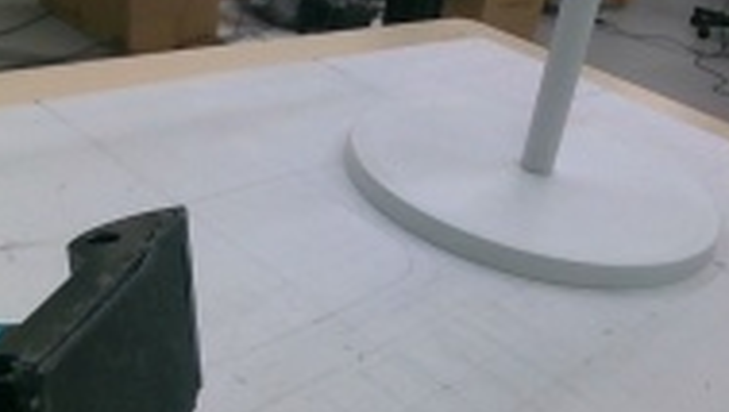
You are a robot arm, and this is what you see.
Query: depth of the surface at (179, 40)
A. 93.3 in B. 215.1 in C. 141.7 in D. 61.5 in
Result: A.
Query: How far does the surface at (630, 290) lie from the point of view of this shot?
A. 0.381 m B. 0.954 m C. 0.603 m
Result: A.
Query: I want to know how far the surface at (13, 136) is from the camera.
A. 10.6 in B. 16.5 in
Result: B.
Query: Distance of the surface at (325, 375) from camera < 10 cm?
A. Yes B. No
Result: B.
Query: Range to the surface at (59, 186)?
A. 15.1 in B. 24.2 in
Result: A.
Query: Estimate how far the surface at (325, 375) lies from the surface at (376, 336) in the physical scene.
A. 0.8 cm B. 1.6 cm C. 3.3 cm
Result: C.
